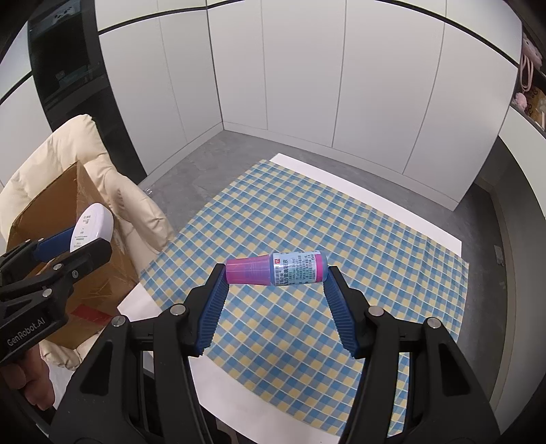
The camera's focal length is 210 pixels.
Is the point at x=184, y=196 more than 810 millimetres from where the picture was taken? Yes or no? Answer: yes
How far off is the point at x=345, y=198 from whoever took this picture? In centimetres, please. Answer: 45.4 centimetres
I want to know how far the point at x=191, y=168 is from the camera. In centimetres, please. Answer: 129.7 centimetres
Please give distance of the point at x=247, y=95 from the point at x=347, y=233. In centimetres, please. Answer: 125.9 centimetres
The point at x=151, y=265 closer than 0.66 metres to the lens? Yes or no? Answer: yes
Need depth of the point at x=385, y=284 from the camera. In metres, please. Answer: 0.322 metres
